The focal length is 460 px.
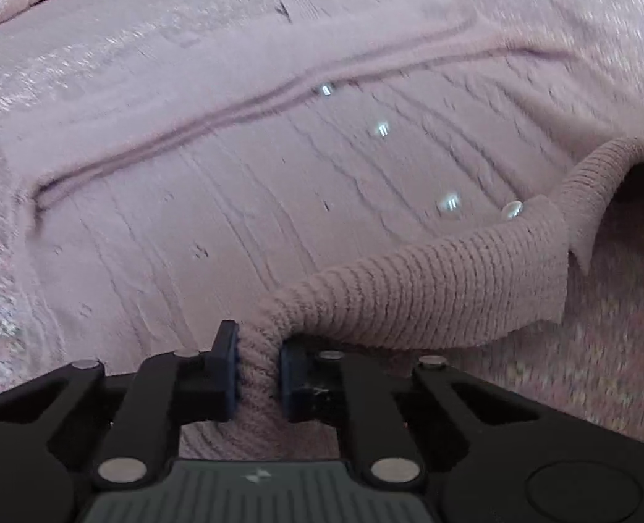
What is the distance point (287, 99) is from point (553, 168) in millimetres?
195

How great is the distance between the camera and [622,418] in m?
0.151

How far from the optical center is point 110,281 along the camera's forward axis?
23.2 cm

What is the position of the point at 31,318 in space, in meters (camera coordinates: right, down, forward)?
(-0.155, 0.034, 0.213)

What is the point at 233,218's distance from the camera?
0.823 feet

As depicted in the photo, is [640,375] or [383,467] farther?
[640,375]

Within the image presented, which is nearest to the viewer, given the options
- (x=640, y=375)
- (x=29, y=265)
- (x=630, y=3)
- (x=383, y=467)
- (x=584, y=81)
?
(x=383, y=467)

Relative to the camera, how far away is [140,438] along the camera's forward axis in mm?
67

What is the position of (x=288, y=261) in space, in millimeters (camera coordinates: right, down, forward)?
(-16, 0, 227)

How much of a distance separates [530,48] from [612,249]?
0.252m

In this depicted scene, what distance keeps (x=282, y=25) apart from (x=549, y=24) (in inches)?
11.49

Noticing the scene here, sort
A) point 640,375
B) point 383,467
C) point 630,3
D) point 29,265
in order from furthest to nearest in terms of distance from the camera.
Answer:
1. point 630,3
2. point 29,265
3. point 640,375
4. point 383,467

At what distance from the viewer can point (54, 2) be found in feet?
2.671

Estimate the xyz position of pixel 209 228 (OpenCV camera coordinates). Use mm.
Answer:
(-61, -18, 247)

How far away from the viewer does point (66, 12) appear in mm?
700

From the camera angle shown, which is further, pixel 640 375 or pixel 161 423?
pixel 640 375

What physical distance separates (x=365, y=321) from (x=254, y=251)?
10.8 cm

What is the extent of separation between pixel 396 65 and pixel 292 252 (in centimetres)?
20.8

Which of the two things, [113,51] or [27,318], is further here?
[113,51]

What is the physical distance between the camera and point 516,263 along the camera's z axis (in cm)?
15.1

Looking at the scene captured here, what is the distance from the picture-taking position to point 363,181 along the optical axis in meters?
0.261

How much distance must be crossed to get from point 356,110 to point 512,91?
0.129 m

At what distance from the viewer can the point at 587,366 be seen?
0.554 feet
